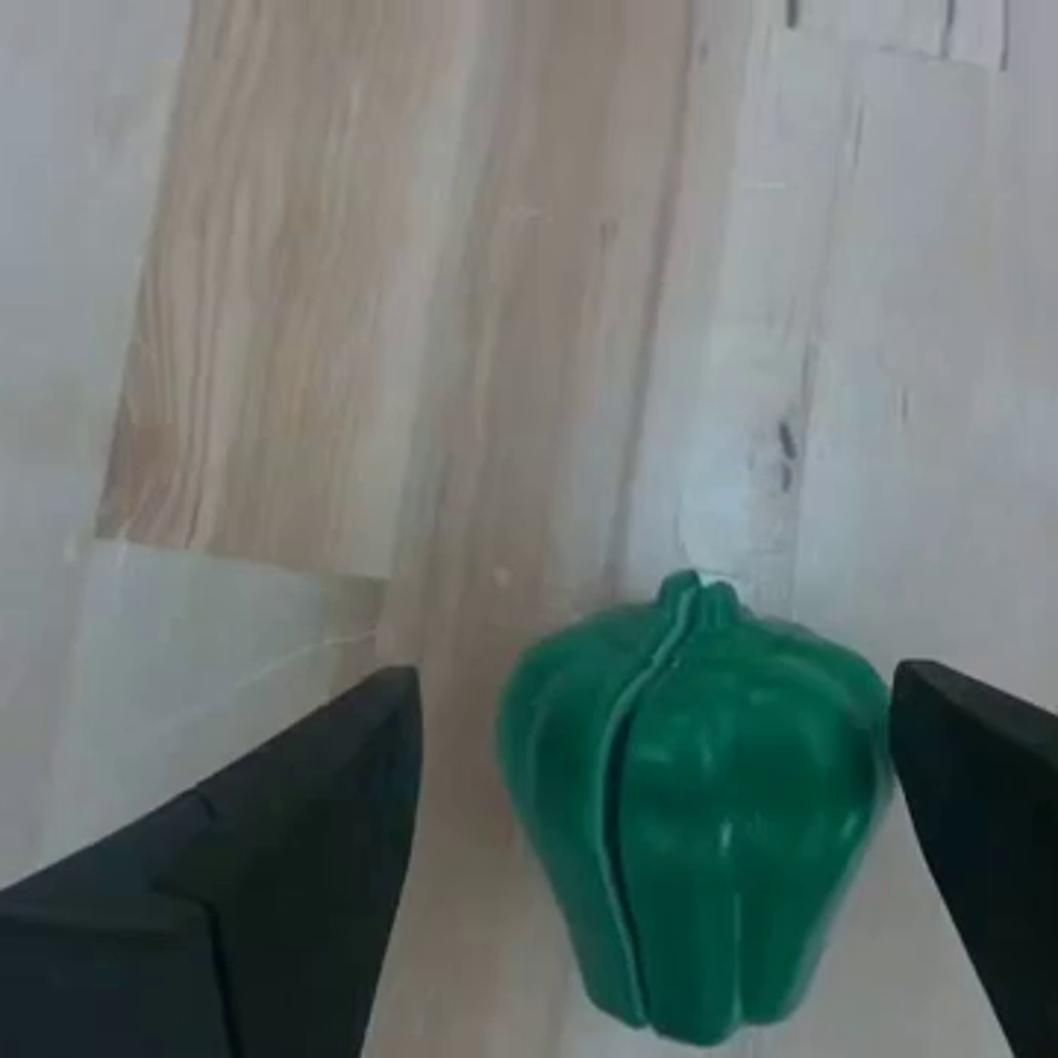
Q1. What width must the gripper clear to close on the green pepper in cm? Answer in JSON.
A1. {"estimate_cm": 4.6}

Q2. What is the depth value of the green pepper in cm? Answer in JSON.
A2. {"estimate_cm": 10.8}

